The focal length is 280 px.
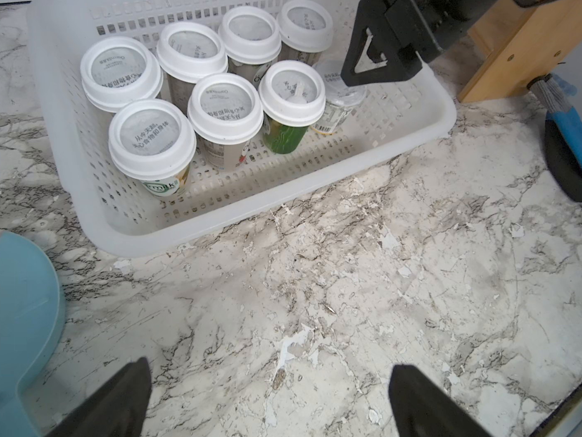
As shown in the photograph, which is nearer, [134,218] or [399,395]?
[399,395]

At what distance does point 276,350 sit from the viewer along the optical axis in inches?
10.45

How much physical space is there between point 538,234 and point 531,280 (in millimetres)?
72

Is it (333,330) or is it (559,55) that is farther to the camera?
(559,55)

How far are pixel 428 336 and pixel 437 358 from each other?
0.021m

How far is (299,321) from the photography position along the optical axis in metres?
0.281

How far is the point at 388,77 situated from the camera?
234mm

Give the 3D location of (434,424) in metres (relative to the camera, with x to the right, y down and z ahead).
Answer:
(0.036, 0.049, 0.073)

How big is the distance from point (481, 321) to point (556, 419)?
0.103 meters

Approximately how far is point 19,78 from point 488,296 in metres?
0.612

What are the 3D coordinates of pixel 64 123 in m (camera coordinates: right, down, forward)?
(-0.168, -0.066, 0.191)

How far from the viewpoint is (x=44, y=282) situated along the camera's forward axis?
0.763 feet

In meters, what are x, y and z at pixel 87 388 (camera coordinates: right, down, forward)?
(-0.171, 0.132, 0.217)

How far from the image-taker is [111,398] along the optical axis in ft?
0.231

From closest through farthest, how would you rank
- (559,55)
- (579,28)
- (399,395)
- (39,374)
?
(399,395)
(39,374)
(579,28)
(559,55)

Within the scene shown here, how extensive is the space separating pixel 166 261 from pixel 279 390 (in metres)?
0.158

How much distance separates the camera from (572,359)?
338 mm

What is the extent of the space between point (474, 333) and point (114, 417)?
359 mm

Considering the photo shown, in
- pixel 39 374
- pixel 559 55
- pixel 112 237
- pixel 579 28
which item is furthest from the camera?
pixel 559 55

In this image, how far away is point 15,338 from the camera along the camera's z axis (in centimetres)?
21.5

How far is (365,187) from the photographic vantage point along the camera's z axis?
366 millimetres

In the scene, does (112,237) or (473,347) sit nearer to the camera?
(112,237)

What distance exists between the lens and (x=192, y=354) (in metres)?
0.246
